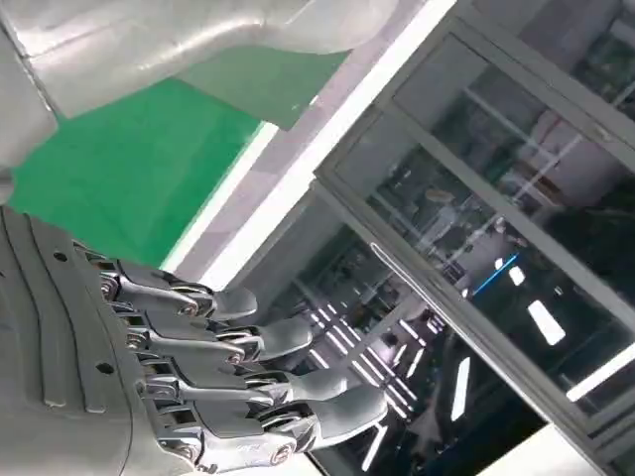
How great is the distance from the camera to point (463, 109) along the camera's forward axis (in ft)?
7.986

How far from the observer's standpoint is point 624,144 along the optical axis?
7.079ft

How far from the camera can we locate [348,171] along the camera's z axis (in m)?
2.632

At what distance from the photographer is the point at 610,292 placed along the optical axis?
2187mm

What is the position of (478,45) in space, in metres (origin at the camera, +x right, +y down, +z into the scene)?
(0.863, -1.039, 2.355)

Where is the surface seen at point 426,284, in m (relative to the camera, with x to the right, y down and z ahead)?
(0.613, 0.262, 2.479)

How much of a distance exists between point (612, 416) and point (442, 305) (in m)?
0.928

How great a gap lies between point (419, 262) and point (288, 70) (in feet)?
6.790

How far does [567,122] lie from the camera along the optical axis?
7.344 feet

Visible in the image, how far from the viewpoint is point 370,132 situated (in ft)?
8.464

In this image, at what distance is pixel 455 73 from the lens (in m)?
2.423

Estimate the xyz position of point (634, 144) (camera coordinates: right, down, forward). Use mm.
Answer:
(1522, -452, 2142)

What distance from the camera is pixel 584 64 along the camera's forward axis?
7.340 feet

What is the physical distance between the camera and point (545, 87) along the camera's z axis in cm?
225.4
